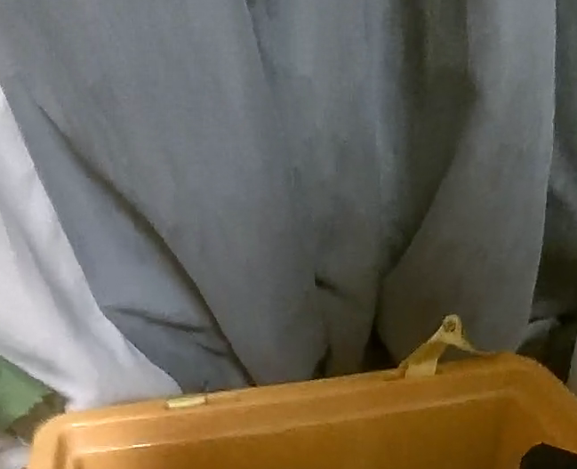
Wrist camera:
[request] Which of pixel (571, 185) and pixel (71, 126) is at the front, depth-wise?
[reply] Pixel (71, 126).
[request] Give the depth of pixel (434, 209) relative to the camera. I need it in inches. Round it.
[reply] 13 inches.
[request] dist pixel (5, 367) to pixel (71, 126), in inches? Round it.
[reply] 6 inches.
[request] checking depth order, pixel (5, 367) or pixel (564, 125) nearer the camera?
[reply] Pixel (5, 367).
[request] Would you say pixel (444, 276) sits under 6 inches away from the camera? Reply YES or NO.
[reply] NO.
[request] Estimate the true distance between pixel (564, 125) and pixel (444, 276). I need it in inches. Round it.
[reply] 7 inches.
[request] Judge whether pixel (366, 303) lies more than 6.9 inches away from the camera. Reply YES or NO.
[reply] YES.
